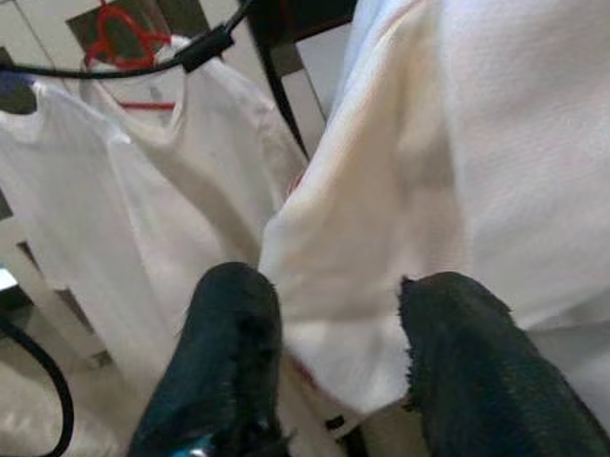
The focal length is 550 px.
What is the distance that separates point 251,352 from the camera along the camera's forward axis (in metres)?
0.071

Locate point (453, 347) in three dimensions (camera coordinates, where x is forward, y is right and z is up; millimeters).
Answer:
(76, 21, -17)

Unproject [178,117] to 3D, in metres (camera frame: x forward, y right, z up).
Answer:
(0.546, -0.128, 0.111)

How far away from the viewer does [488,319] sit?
8.0 centimetres

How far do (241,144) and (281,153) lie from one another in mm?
51

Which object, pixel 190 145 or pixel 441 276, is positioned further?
pixel 190 145

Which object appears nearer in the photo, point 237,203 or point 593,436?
point 593,436

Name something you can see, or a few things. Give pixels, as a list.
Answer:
- white cloth [517, 131]

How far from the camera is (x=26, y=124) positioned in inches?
22.34

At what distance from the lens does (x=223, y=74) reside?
1.616ft

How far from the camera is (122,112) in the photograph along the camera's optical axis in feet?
1.705

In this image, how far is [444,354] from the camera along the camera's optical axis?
7.7cm

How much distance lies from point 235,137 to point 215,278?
46.0cm

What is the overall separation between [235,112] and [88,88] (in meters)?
0.147

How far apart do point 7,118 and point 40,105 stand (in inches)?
1.97

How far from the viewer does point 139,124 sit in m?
0.533

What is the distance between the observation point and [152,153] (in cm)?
53.5

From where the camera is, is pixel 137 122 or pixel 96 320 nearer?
pixel 137 122
